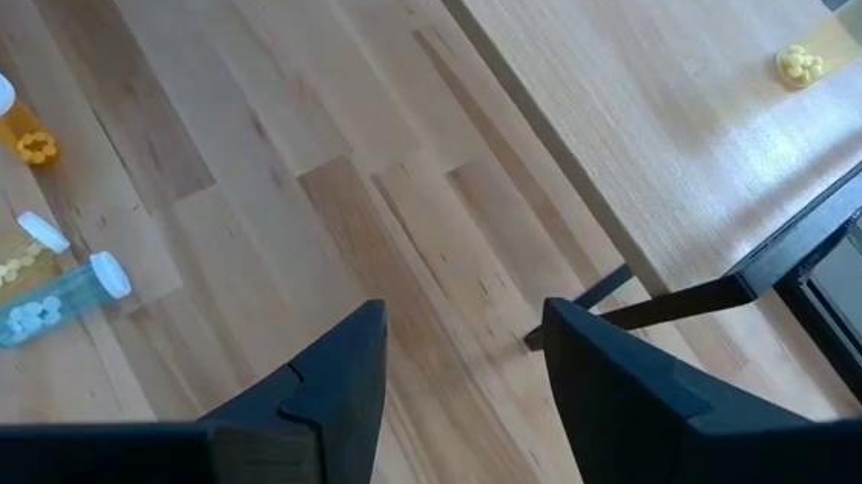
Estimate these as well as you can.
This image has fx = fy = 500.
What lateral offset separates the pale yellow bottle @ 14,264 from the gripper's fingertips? I need to move sideways to line up with the pale yellow bottle @ 14,264, and the move is 9.4 inches to the left.
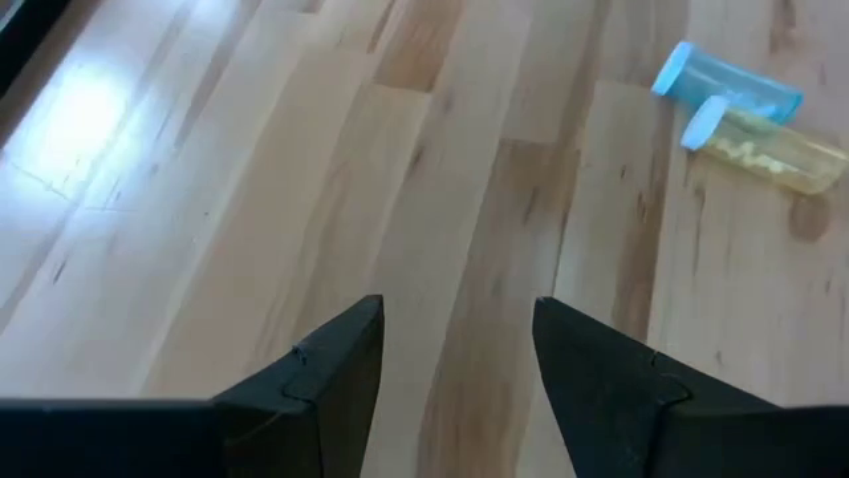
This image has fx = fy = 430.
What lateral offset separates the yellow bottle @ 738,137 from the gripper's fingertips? I need to move sideways to line up with the yellow bottle @ 738,137, and the move is 5.6 inches to the right.
